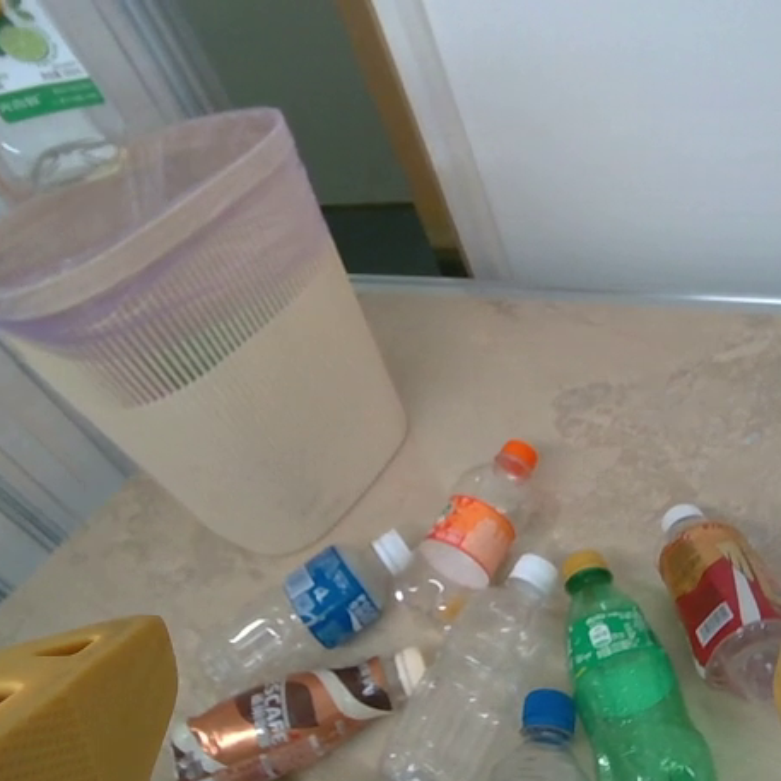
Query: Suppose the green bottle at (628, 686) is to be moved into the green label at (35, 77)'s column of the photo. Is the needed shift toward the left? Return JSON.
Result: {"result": "yes"}
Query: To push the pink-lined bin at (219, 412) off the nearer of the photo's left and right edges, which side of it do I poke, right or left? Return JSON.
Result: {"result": "right"}
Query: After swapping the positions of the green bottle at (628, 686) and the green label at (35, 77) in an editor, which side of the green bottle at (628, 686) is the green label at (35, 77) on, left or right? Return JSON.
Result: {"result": "right"}
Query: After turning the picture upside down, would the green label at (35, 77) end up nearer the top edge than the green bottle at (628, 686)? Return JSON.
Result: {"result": "no"}
